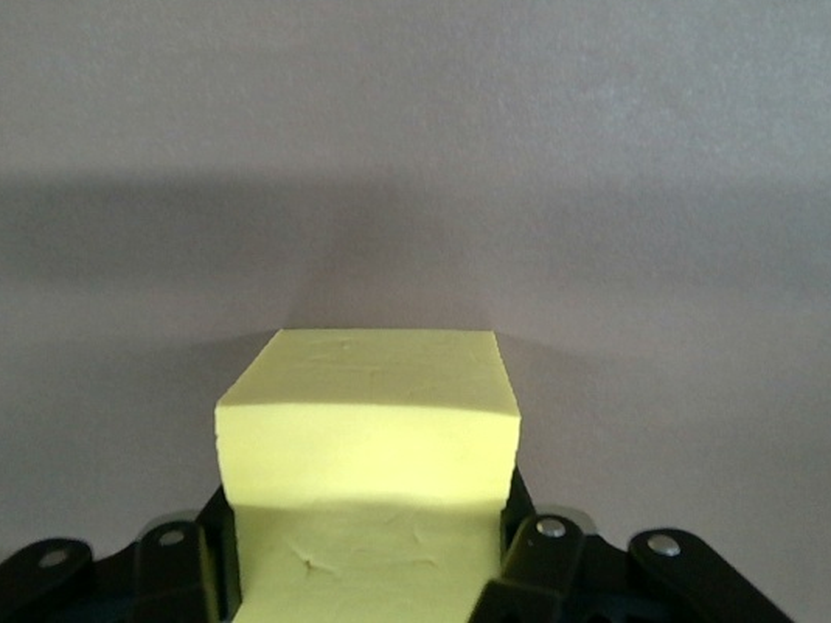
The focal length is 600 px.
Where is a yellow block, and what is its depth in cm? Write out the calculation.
Position in the image: (367, 443)
Opposite edges: (221, 476), (510, 476)
Apparent size = 510 - 221 = 289 px
Real size: about 5.9 cm
Distance from the camera = focal length * real size / apparent size = 600 * 5.9 / 289 = 12.2 cm
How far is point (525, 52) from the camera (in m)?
0.162
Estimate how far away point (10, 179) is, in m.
0.171
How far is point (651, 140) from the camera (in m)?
0.165
